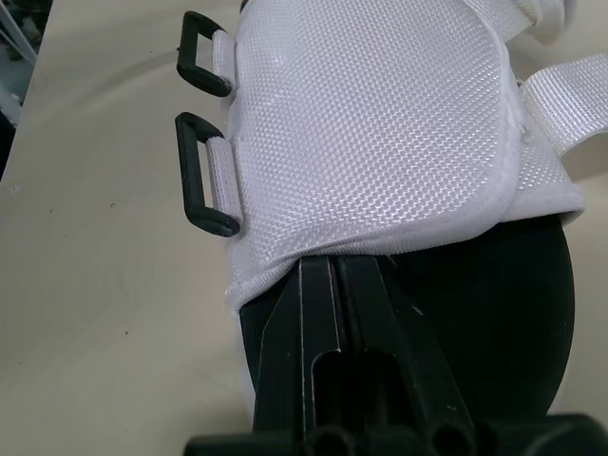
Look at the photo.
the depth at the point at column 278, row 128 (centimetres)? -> 11.0 cm
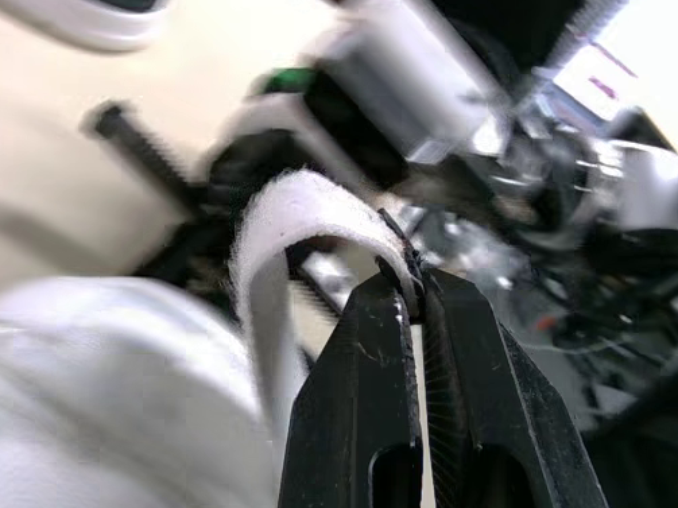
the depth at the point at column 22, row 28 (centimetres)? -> 25.8 cm
